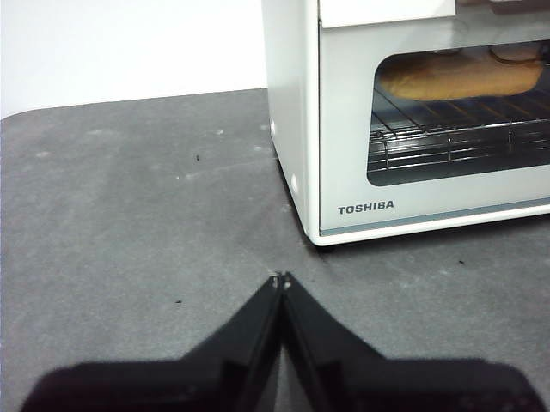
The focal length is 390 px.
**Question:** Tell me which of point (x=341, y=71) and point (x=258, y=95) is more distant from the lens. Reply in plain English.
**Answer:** When point (x=341, y=71) and point (x=258, y=95) are compared by camera distance, the farther is point (x=258, y=95).

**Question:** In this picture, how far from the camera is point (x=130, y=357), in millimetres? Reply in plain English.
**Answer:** From the lens, point (x=130, y=357) is about 249 millimetres away.

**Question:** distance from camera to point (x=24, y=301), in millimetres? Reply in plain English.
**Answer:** The distance from the camera to point (x=24, y=301) is 295 millimetres.

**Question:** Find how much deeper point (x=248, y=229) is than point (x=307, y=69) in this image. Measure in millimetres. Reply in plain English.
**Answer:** Point (x=248, y=229) is more remote from the camera than point (x=307, y=69) by 132 millimetres.

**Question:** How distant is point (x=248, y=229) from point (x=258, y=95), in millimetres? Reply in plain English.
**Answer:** The distance from point (x=258, y=95) to point (x=248, y=229) is 394 millimetres.

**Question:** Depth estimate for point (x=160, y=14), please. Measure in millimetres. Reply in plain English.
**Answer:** The distance between the camera and point (x=160, y=14) comes out to 643 millimetres.

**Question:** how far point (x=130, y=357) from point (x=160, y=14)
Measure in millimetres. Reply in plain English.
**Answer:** Taking depth into account, point (x=130, y=357) and point (x=160, y=14) are 580 millimetres apart.

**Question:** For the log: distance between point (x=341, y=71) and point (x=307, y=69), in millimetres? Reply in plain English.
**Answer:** A string stretched from point (x=341, y=71) to point (x=307, y=69) would measure 20 millimetres.

